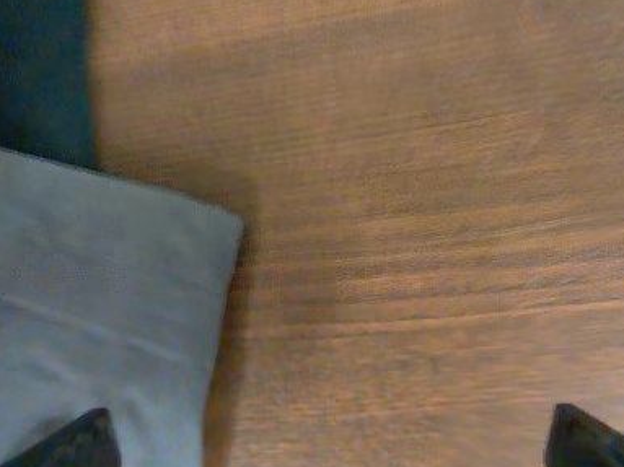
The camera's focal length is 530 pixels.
Input: How far does the grey cloth seen at (21,274) sit to either side of the jaws? Answer in cm. Return JSON. Positive means right.
Output: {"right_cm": -10.4}
Input: how far do I still have to push forward to be even with the grey cloth seen at (21,274)
Answer in cm. Return JSON.
Output: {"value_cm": 8.1}
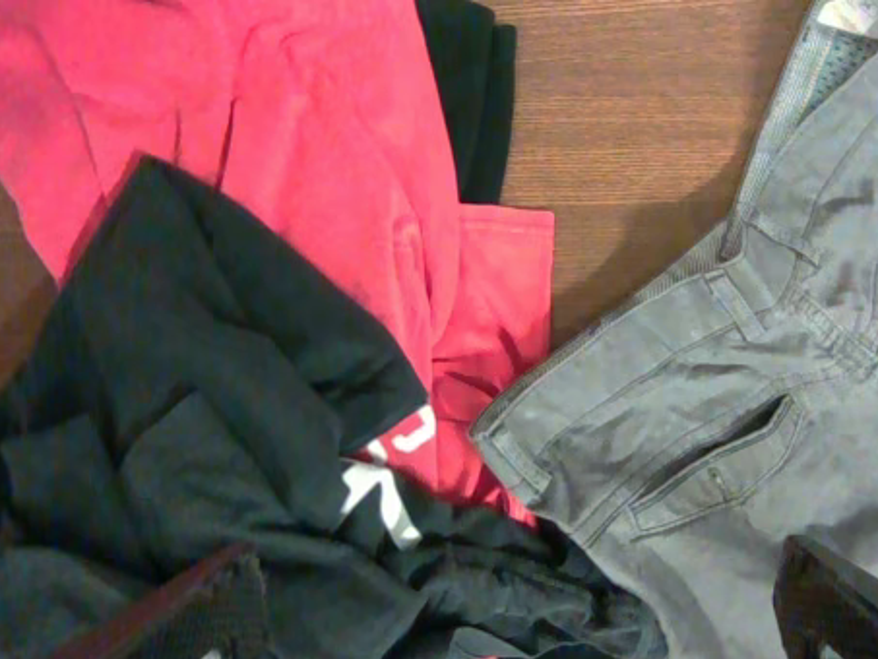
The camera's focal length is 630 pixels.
Input: How far does the grey cloth seen at (861,386) sit to either side of the jaws? Answer in cm. Return JSON. Count right as positive.
Output: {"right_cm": 20.2}
Input: how far do I still have to push forward to be even with the grey cloth seen at (861,386)
Answer in cm. Return JSON.
Output: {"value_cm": 25.8}
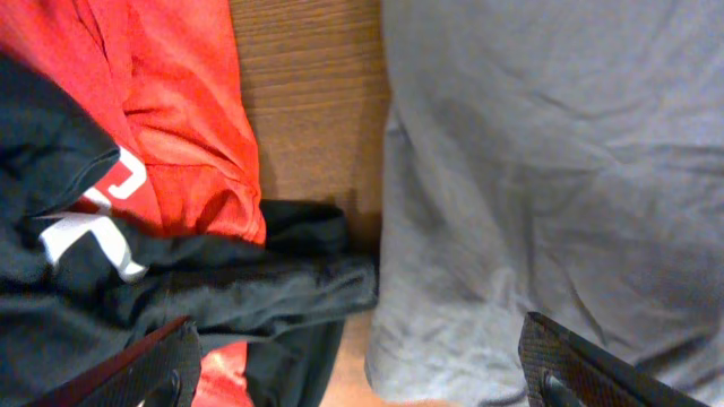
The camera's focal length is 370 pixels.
Input: How far does the grey cloth seen at (554,137) sit to either side of the jaws? Answer in cm. Return JSON. Positive means right.
Output: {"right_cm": 12.6}
Input: how far do I still have to push forward to be even with the grey cloth seen at (554,137)
Answer in cm. Return JSON.
Output: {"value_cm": 16.4}
